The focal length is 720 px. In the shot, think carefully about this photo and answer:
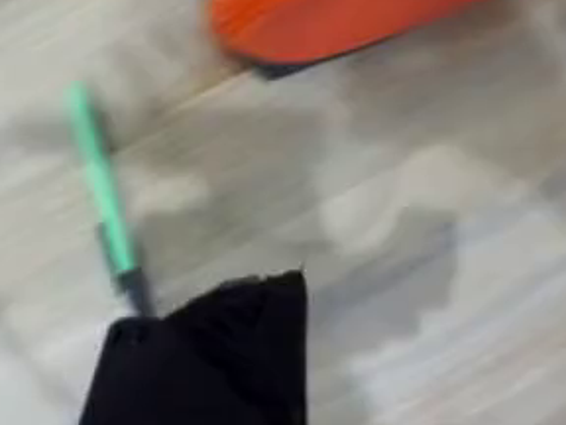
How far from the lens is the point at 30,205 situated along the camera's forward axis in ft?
1.36

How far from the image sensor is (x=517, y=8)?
45.7 centimetres

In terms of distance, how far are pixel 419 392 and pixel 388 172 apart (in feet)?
0.47

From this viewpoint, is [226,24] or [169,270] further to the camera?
[169,270]

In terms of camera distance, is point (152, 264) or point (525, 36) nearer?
point (152, 264)

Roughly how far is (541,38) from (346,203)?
166 millimetres

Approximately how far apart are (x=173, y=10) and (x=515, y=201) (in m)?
0.24

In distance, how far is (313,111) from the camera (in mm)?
439

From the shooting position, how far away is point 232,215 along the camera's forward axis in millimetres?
434

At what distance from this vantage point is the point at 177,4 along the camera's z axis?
1.391 feet

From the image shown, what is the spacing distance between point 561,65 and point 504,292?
0.15 meters

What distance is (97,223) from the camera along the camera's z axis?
1.382ft

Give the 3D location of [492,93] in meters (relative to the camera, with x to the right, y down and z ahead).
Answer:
(0.134, -0.076, 0.456)

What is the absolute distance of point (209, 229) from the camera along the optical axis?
0.43m

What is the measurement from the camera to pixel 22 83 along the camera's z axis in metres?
0.41

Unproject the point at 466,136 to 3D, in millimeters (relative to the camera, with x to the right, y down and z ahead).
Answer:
(117, -48, 454)

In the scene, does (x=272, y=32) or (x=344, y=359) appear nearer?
(x=272, y=32)
